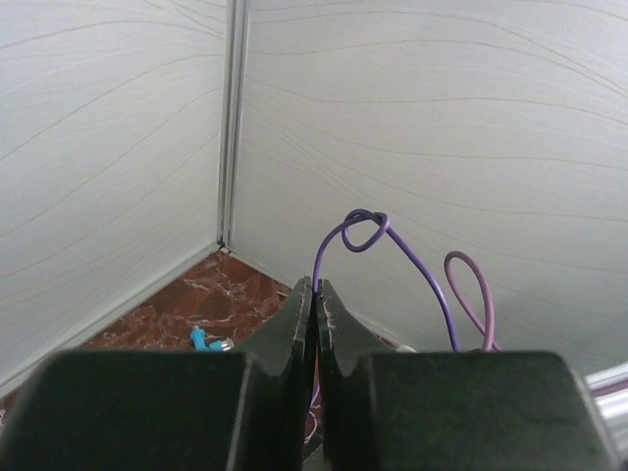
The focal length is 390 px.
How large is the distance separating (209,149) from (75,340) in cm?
47.0

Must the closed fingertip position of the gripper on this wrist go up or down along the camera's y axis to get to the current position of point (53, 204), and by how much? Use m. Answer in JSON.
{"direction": "up", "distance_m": 0.067}

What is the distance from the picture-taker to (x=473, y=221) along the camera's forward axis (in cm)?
71.1

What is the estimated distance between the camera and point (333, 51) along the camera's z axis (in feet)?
2.280

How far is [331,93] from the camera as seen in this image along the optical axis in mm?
733

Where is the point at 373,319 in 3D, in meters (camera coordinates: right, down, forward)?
(0.144, 0.205, 0.951)

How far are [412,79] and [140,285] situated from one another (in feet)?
2.285

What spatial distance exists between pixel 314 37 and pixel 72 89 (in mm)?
411

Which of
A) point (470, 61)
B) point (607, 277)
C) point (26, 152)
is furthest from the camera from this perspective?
point (607, 277)

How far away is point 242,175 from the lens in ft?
3.094

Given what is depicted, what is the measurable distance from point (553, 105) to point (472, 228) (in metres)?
0.242

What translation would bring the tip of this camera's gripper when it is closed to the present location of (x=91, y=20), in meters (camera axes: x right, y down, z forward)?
(-0.297, -0.312, 0.366)

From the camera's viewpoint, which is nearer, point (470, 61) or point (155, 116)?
point (470, 61)

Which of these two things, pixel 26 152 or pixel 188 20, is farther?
pixel 188 20

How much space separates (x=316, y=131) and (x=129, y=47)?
1.185 feet

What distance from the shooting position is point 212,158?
884 mm

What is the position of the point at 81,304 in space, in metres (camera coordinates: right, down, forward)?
(-0.443, 0.129, 0.723)

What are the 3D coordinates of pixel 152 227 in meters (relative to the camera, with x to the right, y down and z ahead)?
(-0.342, -0.020, 0.804)

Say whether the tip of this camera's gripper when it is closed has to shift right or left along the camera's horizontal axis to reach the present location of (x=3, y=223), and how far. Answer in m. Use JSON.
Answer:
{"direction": "left", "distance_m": 0.427}

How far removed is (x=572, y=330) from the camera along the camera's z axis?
71.5 cm

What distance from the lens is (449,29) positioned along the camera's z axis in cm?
59.3

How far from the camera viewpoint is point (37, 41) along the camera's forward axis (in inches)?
18.55

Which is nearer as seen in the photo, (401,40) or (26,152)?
(26,152)

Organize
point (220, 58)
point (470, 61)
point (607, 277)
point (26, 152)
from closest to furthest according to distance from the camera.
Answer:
point (26, 152), point (470, 61), point (607, 277), point (220, 58)

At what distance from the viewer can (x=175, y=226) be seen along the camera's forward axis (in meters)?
0.873

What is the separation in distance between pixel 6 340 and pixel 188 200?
0.420 metres

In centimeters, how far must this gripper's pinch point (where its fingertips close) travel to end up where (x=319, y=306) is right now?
3.9
